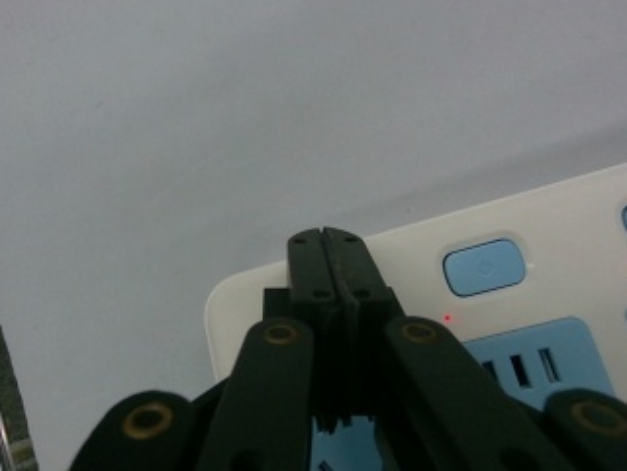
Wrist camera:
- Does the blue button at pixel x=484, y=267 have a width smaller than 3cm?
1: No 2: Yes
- 2
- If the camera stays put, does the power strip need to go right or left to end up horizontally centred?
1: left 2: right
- 1
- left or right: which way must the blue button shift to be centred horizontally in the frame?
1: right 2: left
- 2
